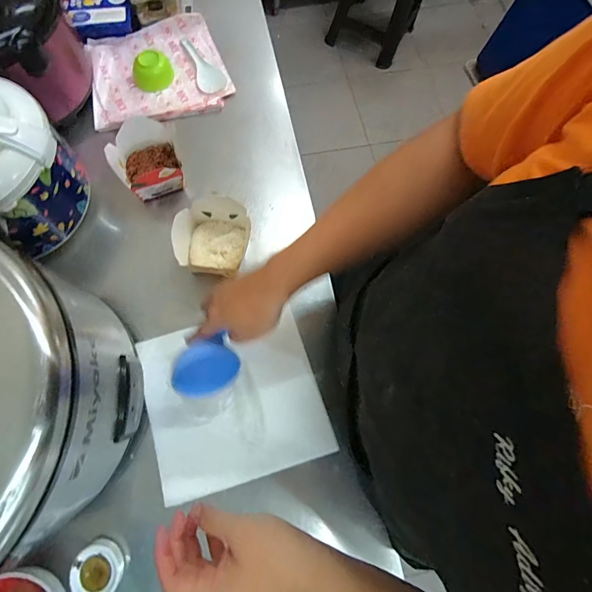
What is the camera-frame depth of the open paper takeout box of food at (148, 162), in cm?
72.7
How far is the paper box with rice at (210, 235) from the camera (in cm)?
69.6
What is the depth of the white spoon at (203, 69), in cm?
85.5
